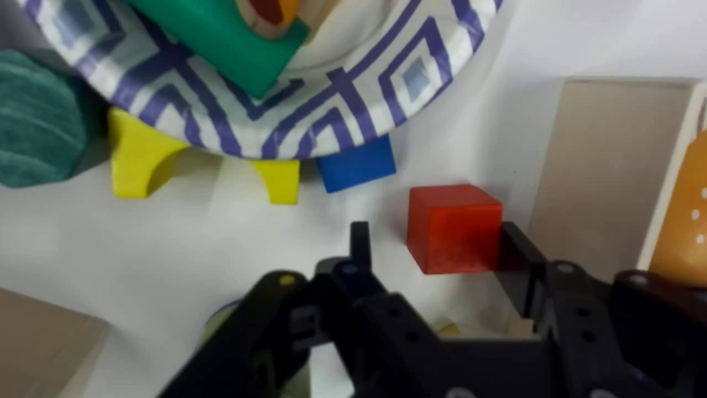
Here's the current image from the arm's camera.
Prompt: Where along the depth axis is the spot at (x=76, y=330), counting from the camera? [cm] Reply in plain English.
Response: Around 16.8 centimeters.

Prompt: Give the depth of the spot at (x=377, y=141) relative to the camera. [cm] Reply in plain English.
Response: Somewhere near 15.8 centimeters.

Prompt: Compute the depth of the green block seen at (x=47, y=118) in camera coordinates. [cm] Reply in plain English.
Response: Roughly 11.5 centimeters.

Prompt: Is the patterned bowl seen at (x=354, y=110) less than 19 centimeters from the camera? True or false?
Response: true

